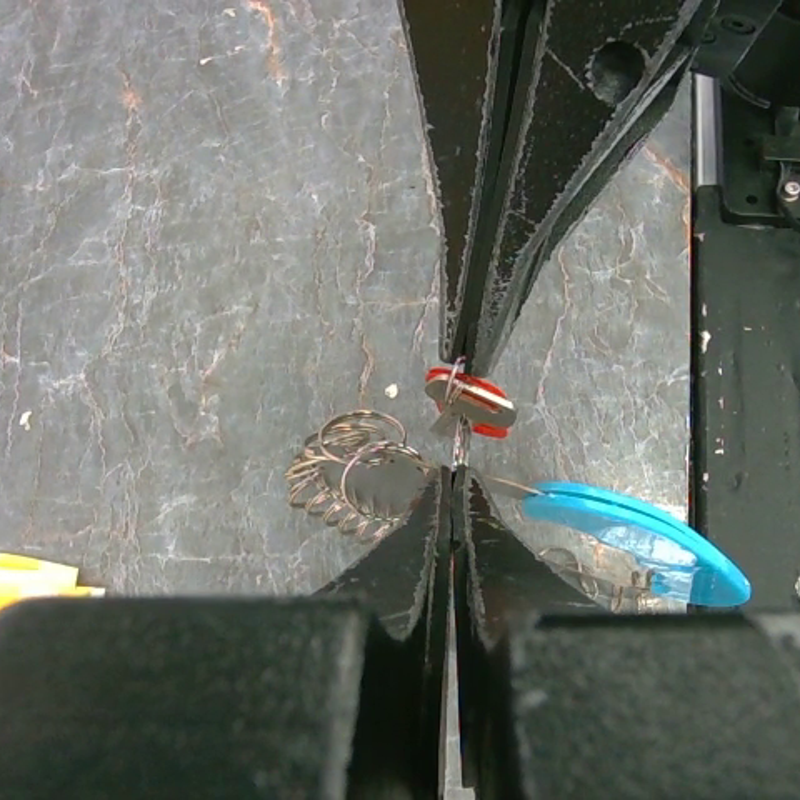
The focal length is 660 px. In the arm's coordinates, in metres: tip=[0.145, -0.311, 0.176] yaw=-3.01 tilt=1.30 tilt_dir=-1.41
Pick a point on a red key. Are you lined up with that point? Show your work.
Red key: at (470, 397)
Going straight down, the gripper lands at: (501, 585)
Error right in the image: about 0.005 m, after correcting for the viewing angle (in raw pixels, the point is left of the landing spot)
Error up in the image: about 0.016 m
Image right, in the arm's axes = (cos(yaw), sin(yaw)) = (cos(-3.01), sin(-3.01)) = (-0.991, -0.131)
Image up, in the arm's axes = (-sin(yaw), cos(yaw)) = (0.131, -0.991)
Move = error right * image right + error up * image up = 0.005 * (-0.991, -0.131) + 0.016 * (0.131, -0.991) = (-0.003, -0.017) m
New position = tip + move = (0.145, -0.311) + (-0.003, -0.017) = (0.142, -0.328) m
Distance to move = sqrt((-0.003)^2 + (-0.017)^2) = 0.017 m
Lined up (within 0.02 m)? 0.017 < 0.02, so yes
